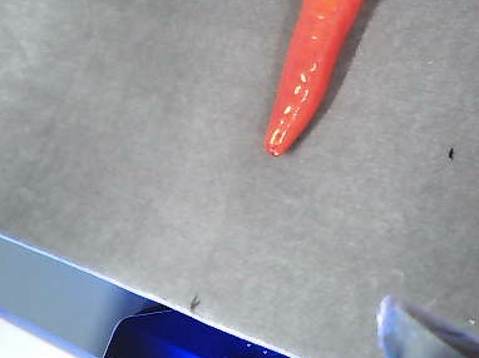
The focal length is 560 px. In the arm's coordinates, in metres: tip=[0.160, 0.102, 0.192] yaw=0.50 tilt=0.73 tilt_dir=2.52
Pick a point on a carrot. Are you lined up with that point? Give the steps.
Carrot: at (330, 16)
Where the gripper would land, going straight down: (314, 342)
Gap right in the image ≈ 0.022 m
Gap up in the image ≈ 0.170 m
Image right, in the arm's axes = (cos(yaw), sin(yaw)) = (cos(0.50), sin(0.50)) = (0.878, 0.479)
Image up, in the arm's axes = (-sin(yaw), cos(yaw)) = (-0.479, 0.878)
Move = gap right · image right + gap up · image up = 0.022 · (0.878, 0.479) + 0.170 · (-0.479, 0.878) = (-0.062, 0.160) m
Target = tip + move = (0.160, 0.102) + (-0.062, 0.160) = (0.098, 0.262) m
Distance to move = √((-0.062)² + 0.160²) = 0.172 m
Lined up (within 0.02 m)? 0.172 ≥ 0.02, so no
